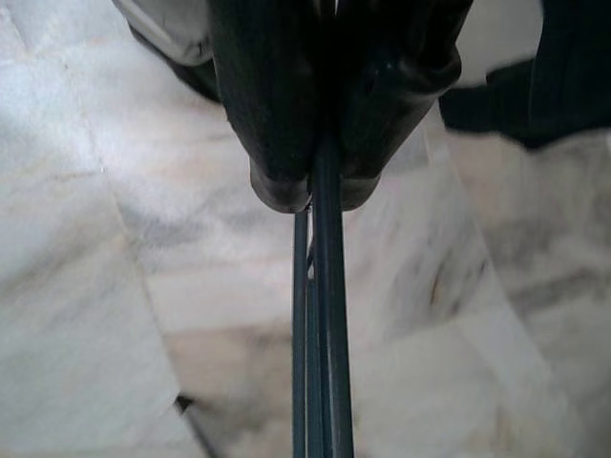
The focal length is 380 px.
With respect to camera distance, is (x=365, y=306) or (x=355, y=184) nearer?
(x=355, y=184)

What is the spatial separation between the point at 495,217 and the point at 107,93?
2.454ft

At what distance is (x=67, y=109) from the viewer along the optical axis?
1.922ft

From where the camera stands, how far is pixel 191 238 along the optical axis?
0.64 metres

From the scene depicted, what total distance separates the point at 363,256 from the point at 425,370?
28.8 cm

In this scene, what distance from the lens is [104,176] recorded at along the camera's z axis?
60.9cm

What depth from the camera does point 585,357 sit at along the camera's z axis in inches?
33.21

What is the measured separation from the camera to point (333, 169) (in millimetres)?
68

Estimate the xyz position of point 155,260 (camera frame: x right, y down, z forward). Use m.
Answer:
(-0.252, 0.044, 0.638)

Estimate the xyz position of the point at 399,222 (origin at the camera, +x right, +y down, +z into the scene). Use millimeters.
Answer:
(172, -22, 697)

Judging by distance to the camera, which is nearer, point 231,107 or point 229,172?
point 231,107

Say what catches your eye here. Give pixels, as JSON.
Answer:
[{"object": "black hanger", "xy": [319, 363]}]

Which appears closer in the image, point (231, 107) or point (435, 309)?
point (231, 107)

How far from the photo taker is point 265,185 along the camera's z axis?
3.26 inches

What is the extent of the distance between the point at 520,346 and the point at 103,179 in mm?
880

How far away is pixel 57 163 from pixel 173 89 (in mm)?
216

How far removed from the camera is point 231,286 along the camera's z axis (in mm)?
661

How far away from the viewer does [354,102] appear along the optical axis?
2.38 inches
